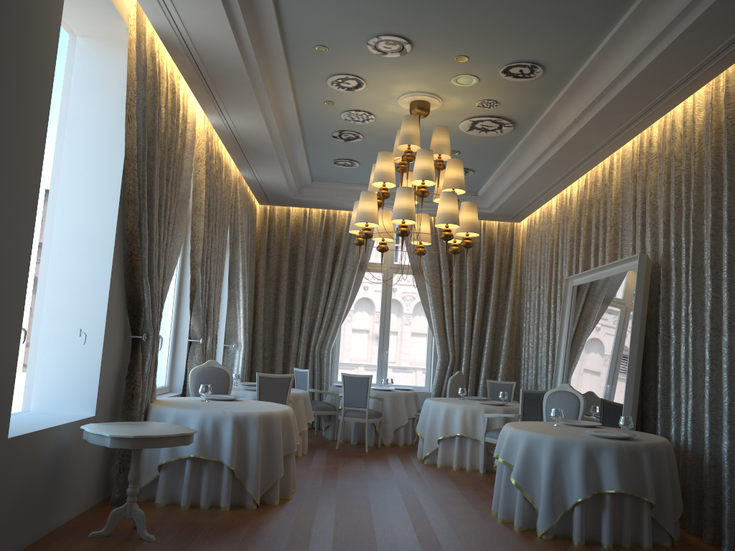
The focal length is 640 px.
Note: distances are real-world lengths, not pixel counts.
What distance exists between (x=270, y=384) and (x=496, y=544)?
352cm

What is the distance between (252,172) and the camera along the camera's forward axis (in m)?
9.79

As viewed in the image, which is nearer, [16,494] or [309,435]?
[16,494]

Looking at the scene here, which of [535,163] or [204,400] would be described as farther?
[535,163]

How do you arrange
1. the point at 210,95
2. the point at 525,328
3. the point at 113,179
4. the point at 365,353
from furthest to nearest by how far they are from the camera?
the point at 365,353 → the point at 525,328 → the point at 210,95 → the point at 113,179

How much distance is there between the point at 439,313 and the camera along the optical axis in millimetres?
11740

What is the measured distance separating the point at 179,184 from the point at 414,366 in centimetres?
1274

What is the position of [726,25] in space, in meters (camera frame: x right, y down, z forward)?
(2.72, -1.89, 4.82)

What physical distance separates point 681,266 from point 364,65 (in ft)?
12.4

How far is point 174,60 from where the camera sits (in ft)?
19.8

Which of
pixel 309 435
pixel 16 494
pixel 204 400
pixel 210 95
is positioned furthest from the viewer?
pixel 309 435

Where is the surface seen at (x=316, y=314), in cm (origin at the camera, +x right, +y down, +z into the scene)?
(-93, 72, 1175)

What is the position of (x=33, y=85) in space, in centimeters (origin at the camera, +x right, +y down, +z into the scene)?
(-207, -118, 394)

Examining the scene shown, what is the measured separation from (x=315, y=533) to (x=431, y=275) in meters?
7.34

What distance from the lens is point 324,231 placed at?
39.9 ft

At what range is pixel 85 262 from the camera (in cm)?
542

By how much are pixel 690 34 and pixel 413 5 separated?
7.20 ft

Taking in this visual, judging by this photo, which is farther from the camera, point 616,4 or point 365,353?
point 365,353

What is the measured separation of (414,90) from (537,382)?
5861 millimetres

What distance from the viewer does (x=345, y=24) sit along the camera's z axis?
5681 millimetres

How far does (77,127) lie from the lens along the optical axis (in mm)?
5558

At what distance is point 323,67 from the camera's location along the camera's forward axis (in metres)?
6.58

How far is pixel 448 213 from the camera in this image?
6.47 meters
